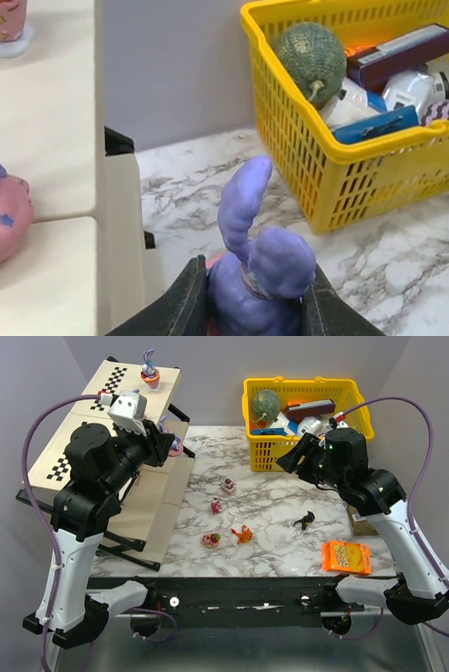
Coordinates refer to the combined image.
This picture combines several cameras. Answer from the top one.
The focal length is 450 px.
What distance is the point at (180, 308) from the camera at, in m? Digits only. 0.100
checking depth order, the point at (51, 80) or the point at (404, 52) nearer the camera? point at (51, 80)
Quick one: depth of the point at (160, 63), in m? Digits only. 0.723
